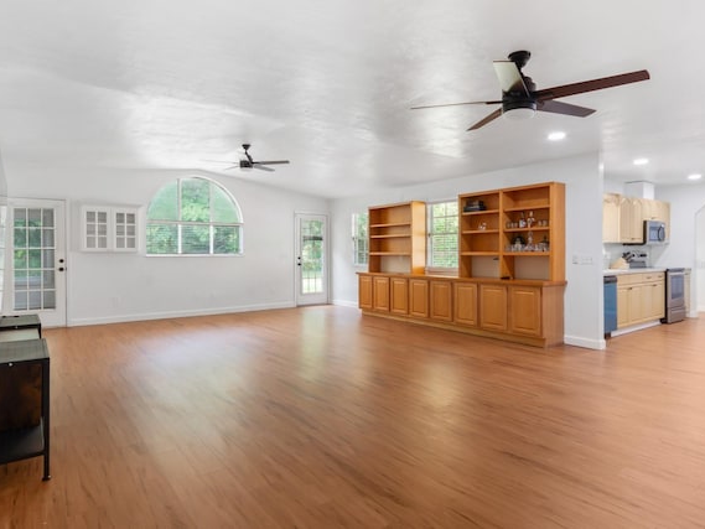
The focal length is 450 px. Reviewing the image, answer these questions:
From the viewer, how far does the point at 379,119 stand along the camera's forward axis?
458cm

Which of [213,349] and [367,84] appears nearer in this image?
[367,84]

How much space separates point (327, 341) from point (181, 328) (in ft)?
8.63

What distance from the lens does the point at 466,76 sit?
336 cm

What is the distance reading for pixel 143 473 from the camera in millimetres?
2478

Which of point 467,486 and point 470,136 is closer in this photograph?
point 467,486

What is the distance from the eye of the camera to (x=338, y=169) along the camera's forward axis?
729cm

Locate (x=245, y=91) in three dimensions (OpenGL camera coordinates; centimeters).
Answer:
(-93, 150, -384)

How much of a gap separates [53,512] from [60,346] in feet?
14.5

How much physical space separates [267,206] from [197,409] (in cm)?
643

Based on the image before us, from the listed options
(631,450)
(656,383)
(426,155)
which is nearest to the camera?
(631,450)

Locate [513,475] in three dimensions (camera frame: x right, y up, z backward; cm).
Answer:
(88, -116, -247)

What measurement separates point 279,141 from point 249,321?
3479 mm

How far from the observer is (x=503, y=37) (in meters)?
2.79

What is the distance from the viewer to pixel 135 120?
487cm

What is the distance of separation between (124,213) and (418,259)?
523 cm

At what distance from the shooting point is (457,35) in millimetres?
2780

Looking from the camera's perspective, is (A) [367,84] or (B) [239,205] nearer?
(A) [367,84]

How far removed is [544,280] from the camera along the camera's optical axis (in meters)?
5.97

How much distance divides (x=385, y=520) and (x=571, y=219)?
5.04 m

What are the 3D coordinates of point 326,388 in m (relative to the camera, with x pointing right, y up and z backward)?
(-0.24, -1.11, -4.00)

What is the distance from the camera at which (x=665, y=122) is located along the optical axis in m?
4.47

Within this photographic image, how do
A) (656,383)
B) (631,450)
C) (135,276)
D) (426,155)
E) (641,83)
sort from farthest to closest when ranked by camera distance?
(135,276) > (426,155) > (656,383) > (641,83) > (631,450)
